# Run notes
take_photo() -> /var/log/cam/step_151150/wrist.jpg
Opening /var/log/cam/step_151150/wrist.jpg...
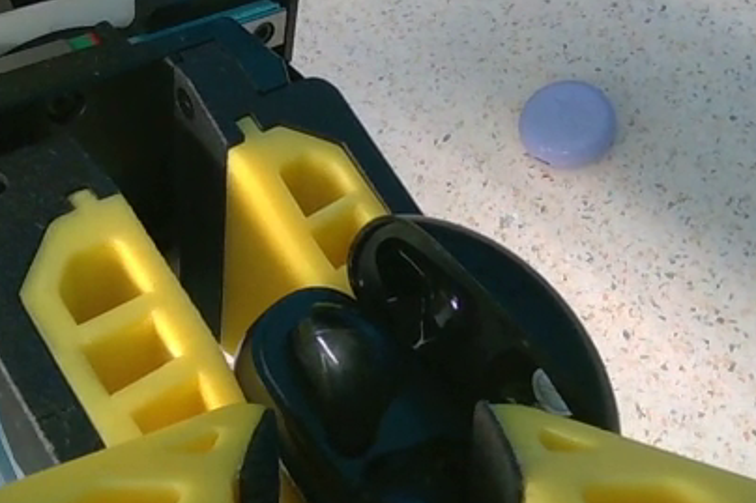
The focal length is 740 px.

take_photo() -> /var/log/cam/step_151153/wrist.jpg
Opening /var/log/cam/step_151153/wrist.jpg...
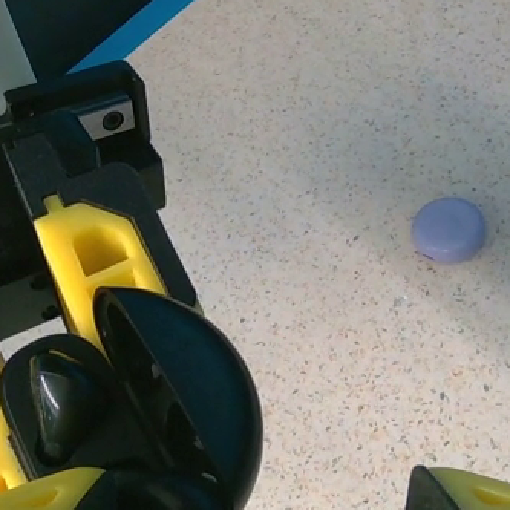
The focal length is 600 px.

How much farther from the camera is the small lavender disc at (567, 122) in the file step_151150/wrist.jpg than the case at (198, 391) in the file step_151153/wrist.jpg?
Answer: 0.278 m
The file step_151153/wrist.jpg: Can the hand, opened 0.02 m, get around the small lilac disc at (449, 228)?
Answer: no
